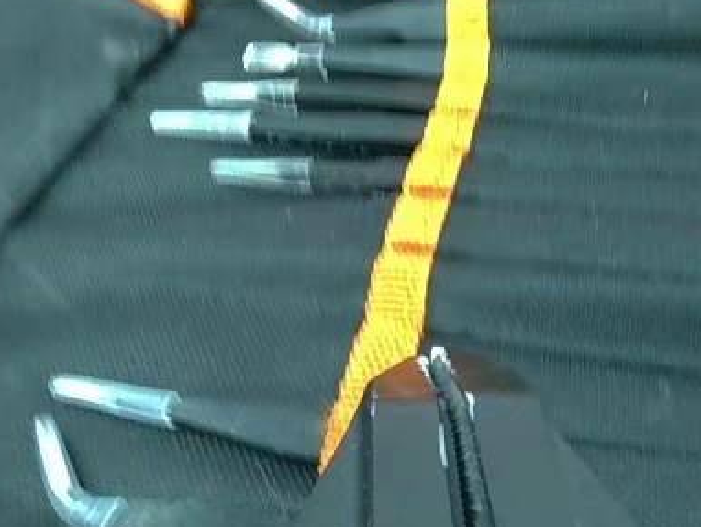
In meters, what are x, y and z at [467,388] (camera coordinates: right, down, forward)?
(0.013, 0.014, 0.077)

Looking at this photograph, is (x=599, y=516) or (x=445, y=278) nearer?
(x=599, y=516)

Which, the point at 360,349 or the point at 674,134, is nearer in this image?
the point at 360,349

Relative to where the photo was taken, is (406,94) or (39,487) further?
(406,94)

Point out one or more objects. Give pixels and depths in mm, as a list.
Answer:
- orange strip (419, 204): 137 mm

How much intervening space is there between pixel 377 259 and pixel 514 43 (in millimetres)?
69

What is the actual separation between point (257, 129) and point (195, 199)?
0.072 ft

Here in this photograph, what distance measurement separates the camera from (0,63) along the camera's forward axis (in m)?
0.178

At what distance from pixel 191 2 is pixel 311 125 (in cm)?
6.6

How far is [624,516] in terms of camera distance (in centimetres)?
6.3

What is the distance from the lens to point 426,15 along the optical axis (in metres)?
0.173

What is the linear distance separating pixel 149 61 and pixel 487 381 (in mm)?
141

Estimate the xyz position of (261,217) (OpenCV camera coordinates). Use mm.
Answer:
(-17, -9, 143)

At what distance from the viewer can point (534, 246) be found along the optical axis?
0.416 ft

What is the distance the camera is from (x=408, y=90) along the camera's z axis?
0.162 metres

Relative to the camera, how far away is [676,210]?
0.424 ft

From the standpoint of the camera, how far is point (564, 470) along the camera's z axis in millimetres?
66

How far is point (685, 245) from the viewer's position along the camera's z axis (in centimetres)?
12.1
